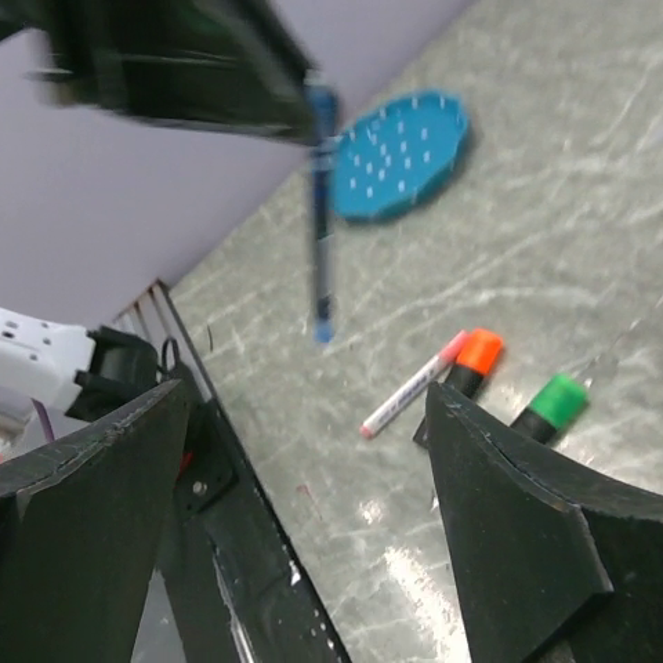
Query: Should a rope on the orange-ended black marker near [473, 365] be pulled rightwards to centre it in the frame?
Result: no
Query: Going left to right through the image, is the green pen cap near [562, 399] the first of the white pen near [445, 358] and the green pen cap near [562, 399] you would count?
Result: no
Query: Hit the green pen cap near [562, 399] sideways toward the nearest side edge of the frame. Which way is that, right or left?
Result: right
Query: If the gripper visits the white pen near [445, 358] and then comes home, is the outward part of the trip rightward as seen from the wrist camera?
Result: yes
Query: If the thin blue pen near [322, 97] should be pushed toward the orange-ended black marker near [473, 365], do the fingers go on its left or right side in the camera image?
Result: left
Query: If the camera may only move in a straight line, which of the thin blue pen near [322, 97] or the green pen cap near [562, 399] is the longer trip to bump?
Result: the green pen cap
